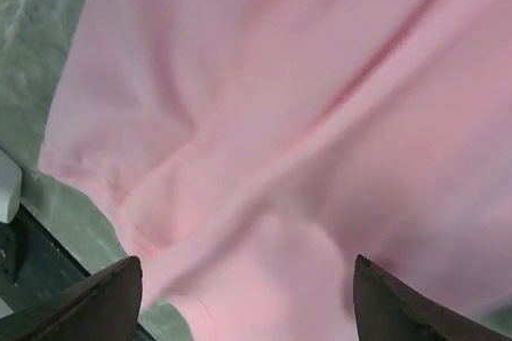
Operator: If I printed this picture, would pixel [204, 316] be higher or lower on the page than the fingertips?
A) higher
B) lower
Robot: B) lower
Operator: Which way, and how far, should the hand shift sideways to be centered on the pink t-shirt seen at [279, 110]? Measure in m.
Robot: right 0.012 metres
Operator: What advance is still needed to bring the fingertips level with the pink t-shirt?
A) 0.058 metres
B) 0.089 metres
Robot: A) 0.058 metres
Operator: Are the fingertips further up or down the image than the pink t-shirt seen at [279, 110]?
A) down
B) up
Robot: A) down
